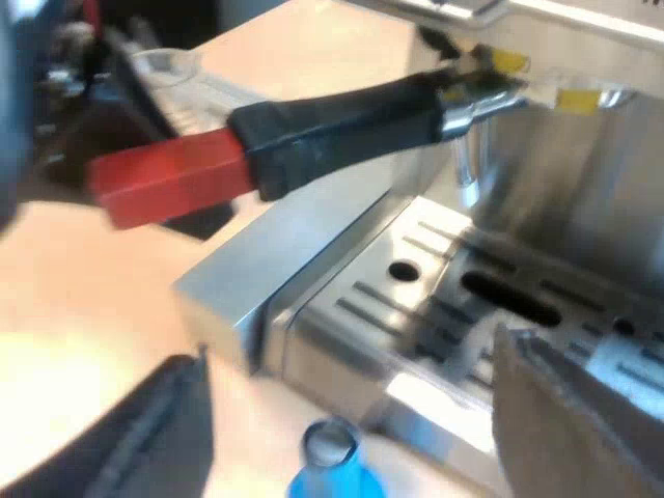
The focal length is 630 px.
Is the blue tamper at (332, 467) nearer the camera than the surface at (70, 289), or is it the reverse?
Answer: The blue tamper at (332, 467).
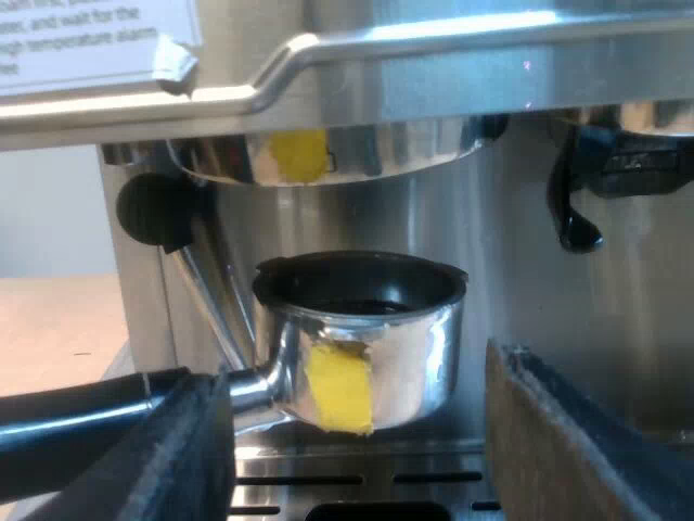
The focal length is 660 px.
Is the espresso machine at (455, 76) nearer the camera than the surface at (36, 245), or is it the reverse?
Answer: The espresso machine at (455, 76).
